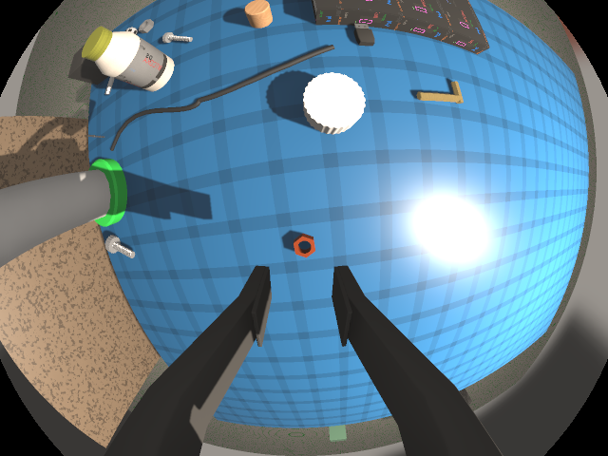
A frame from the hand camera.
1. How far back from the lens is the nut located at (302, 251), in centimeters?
Maybe 19.9 centimeters.
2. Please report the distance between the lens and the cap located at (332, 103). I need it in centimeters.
14.0 centimeters, roughly.
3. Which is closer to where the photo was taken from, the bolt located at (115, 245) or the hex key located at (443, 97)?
The hex key, by the look of it.
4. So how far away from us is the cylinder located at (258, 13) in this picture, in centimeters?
I'd say 11.4 centimeters.
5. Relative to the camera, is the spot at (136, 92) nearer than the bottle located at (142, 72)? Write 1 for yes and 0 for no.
0
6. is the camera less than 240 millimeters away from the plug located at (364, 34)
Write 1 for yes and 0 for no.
1
